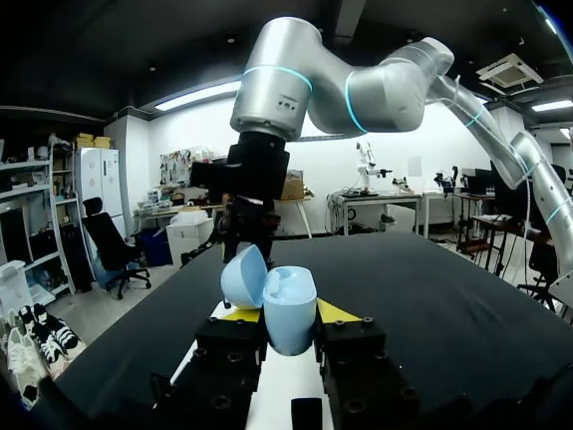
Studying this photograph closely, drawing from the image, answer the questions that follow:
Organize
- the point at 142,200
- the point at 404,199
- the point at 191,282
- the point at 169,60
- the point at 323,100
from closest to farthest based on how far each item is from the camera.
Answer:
the point at 323,100, the point at 191,282, the point at 404,199, the point at 169,60, the point at 142,200

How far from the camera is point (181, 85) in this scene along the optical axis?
2.56 m

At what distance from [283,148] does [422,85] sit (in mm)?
214

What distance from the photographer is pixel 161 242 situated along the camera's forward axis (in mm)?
2578

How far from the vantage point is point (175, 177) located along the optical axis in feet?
10.57

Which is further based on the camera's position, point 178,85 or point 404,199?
point 178,85

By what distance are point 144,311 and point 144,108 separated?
4.01 m

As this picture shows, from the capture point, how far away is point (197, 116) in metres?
3.08

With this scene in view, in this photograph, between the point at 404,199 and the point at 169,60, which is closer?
the point at 404,199

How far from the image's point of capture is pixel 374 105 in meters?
0.22

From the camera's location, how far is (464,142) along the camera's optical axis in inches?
102.06

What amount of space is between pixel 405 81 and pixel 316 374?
1.124ft

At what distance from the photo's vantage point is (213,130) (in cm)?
308.3

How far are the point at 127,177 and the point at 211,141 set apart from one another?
1.58 metres

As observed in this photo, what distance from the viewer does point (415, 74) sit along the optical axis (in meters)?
0.19

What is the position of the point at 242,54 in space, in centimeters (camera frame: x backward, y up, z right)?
(-238.9, 236.8, -66.5)

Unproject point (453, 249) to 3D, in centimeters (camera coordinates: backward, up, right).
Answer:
(-214.8, -45.4, 225.2)

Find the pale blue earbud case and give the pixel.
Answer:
(278, 291)
